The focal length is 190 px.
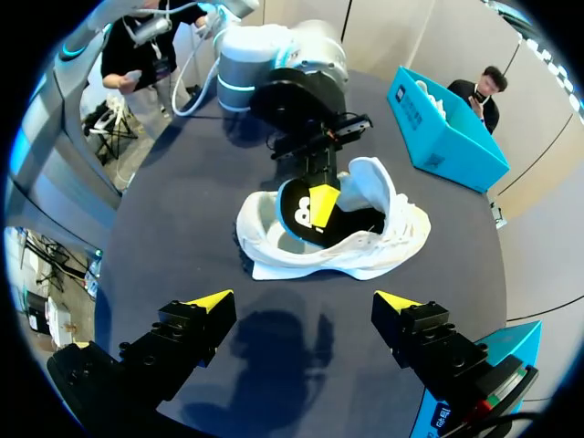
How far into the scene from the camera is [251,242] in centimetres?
18.0

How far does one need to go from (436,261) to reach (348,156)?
0.892 feet

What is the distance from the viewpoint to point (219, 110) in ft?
1.323

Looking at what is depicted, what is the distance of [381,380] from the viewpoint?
20.4cm

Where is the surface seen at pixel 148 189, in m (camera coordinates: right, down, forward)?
(-0.320, -0.072, 0.291)

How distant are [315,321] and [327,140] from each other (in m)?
0.226

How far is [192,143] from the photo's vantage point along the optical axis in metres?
0.347

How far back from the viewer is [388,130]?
43.5 centimetres

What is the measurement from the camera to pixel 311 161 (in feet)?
0.630

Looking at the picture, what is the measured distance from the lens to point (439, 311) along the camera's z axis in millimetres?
69

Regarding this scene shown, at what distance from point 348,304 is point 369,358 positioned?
9.4 cm

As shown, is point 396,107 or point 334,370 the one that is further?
point 396,107

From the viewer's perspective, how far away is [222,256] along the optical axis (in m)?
0.261

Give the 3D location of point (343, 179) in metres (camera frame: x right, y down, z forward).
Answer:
(0.043, -0.050, 0.207)

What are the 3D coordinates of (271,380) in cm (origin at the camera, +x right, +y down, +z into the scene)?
(-4.6, 21.4, 19.6)

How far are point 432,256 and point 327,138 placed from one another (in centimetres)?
28.5

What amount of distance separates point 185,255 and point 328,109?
0.279 meters

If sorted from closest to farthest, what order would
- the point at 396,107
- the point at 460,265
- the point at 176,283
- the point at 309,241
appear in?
the point at 309,241
the point at 176,283
the point at 460,265
the point at 396,107

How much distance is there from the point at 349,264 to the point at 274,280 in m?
0.107

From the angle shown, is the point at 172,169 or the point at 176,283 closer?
the point at 176,283

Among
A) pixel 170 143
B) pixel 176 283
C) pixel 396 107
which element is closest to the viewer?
pixel 176 283

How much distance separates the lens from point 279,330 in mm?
229

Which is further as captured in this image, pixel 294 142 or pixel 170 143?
pixel 170 143
